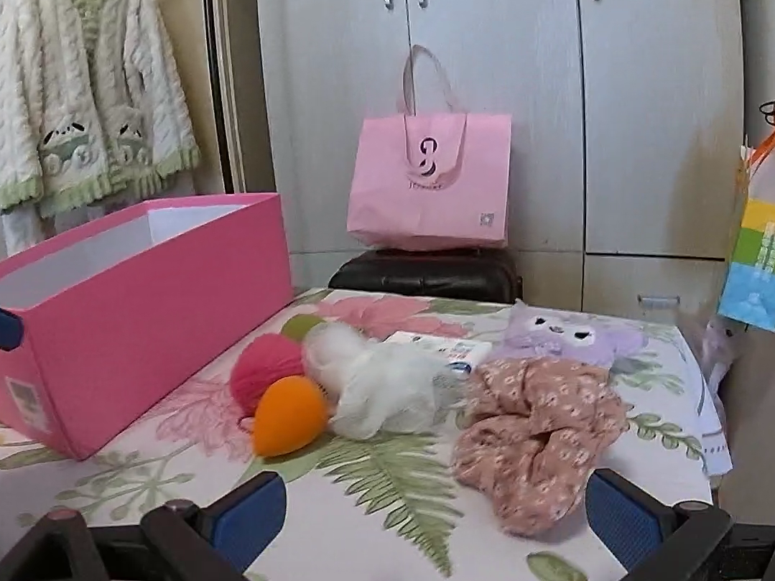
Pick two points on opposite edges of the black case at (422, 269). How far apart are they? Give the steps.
True span ≈ 34.5 cm
Opposite edges: (345, 263), (520, 277)
Span in pixels = √((520 - 345)² + (277 - 263)²) = 176 px
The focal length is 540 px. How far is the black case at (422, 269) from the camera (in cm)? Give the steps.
Distance from the camera = focal length × true span / span in pixels = 540 × 34.5 / 176 = 105.9 cm
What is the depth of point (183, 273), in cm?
36.7
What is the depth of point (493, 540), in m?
0.233
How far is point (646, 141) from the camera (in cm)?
97.4
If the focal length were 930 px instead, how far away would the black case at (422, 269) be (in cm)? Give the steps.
Distance from the camera = focal length × true span / span in pixels = 930 × 34.5 / 176 = 182.3 cm
